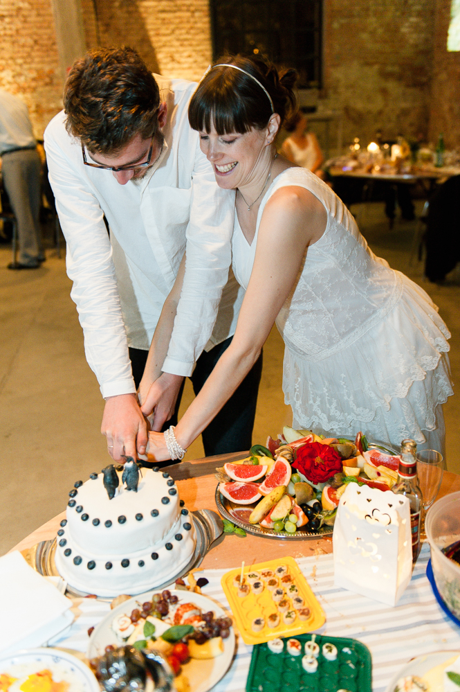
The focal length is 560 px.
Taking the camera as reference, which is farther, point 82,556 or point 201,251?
point 201,251

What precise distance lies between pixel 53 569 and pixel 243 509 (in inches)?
17.3

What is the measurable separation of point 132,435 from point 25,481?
6.37 feet

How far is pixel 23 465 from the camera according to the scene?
331 centimetres

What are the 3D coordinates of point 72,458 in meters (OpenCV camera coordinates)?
(-0.94, 0.67, 3.35)

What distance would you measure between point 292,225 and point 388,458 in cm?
63

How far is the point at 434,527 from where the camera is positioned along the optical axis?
3.71 ft

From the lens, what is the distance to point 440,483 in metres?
1.34

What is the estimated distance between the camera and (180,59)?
1068cm

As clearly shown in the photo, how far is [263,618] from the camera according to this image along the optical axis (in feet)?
3.37

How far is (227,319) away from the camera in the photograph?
201 cm

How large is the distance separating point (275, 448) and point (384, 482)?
312 millimetres

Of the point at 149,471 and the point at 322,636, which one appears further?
the point at 149,471

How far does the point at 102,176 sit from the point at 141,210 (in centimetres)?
15

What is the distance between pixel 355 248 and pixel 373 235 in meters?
6.82

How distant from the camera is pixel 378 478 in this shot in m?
1.32

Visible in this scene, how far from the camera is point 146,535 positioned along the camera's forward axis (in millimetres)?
1098

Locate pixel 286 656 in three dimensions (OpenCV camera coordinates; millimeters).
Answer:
(99, 540, 973)

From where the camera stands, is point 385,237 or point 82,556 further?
point 385,237

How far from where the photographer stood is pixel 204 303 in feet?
5.57

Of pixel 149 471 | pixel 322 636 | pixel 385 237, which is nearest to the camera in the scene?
pixel 322 636

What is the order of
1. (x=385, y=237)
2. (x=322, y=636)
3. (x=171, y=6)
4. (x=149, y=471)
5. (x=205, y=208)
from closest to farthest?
(x=322, y=636) < (x=149, y=471) < (x=205, y=208) < (x=385, y=237) < (x=171, y=6)

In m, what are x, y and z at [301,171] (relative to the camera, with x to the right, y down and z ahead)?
(0.20, -0.49, 1.56)
